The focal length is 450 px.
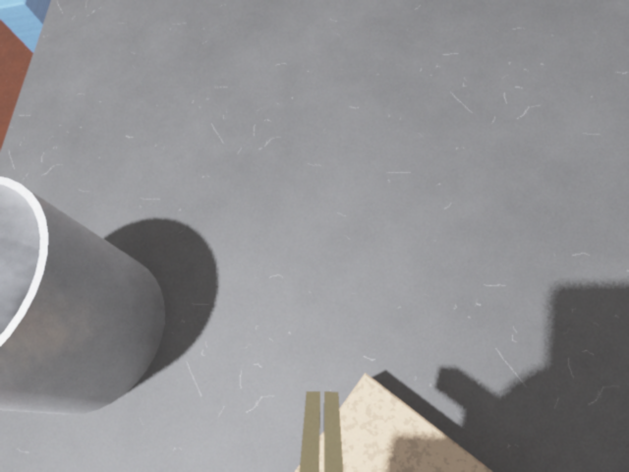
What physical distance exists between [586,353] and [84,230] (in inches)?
9.37

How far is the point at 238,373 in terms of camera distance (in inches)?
9.02

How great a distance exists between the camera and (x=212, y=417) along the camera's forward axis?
0.222 metres

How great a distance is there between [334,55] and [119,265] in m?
0.197

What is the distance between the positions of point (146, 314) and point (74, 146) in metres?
0.158

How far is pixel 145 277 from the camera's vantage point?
245 mm

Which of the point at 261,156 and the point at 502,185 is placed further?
the point at 261,156

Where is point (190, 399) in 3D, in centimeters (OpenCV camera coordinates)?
(-6.4, 8.4, 22.8)

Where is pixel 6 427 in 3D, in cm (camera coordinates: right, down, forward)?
(-16.6, 10.3, 24.0)

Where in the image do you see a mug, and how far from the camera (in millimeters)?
(69, 311), 178 millimeters

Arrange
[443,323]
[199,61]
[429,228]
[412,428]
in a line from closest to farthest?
1. [412,428]
2. [443,323]
3. [429,228]
4. [199,61]

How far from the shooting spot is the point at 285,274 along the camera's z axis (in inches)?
9.71

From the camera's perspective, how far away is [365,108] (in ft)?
0.929

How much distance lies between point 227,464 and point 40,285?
119 millimetres

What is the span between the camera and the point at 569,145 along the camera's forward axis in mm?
248

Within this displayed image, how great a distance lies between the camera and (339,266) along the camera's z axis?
243mm

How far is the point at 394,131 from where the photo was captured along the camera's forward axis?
272mm

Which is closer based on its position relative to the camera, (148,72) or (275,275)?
(275,275)
